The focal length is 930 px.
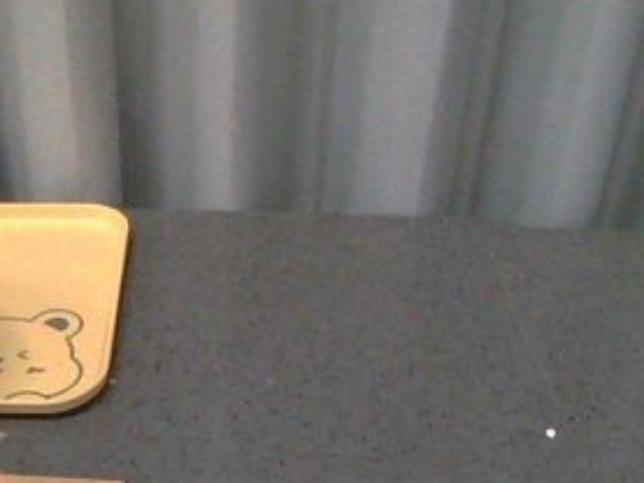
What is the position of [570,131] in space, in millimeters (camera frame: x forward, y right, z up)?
(719, 180, 81)

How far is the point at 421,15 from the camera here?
66.0 cm

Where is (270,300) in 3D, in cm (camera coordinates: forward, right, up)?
(61.2, -3.5, -3.9)

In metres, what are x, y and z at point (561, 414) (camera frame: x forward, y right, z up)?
(0.534, 0.129, -0.095)

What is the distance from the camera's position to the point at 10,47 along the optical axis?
65.2 centimetres

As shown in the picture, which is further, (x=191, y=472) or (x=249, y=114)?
(x=249, y=114)

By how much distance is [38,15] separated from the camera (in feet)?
2.070

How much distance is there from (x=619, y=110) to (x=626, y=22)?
0.070 m

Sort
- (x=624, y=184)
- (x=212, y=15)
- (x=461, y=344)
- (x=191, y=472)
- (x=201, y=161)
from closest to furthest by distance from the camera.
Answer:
1. (x=191, y=472)
2. (x=461, y=344)
3. (x=212, y=15)
4. (x=201, y=161)
5. (x=624, y=184)

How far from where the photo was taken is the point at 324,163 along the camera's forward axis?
2.460ft

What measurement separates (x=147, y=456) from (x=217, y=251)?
0.718 ft

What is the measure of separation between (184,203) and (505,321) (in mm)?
274

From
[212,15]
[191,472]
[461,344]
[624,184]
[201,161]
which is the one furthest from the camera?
[624,184]

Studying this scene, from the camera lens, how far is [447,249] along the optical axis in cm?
69.1

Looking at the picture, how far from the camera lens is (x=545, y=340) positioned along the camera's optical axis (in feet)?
1.958

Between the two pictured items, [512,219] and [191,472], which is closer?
[191,472]

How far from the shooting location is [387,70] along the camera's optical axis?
686mm

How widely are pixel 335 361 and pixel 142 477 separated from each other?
14.6 centimetres

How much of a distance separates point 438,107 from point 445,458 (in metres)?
0.290

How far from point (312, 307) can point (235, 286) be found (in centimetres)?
5.6

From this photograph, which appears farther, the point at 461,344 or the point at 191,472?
the point at 461,344

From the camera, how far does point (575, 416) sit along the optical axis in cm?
53.3

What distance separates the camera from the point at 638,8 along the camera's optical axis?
0.675 m
